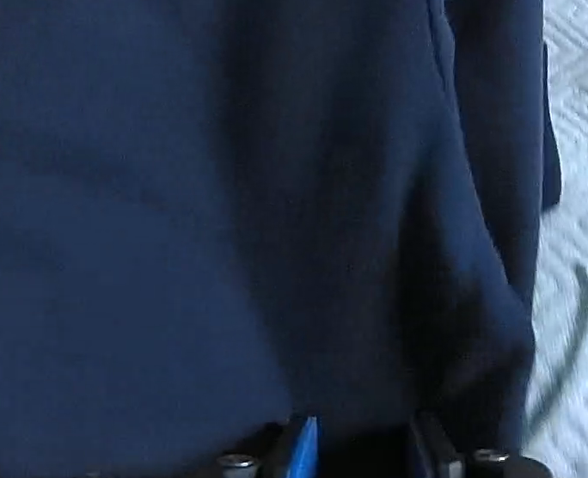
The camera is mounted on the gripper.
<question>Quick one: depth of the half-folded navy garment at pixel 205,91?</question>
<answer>Roughly 14.6 centimeters</answer>
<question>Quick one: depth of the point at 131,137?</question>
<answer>Roughly 14.1 centimeters</answer>
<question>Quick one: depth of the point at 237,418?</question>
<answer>Roughly 12.8 centimeters</answer>
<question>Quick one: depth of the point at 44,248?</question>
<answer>Roughly 13.1 centimeters</answer>
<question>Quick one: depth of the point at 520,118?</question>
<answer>Roughly 15.0 centimeters</answer>
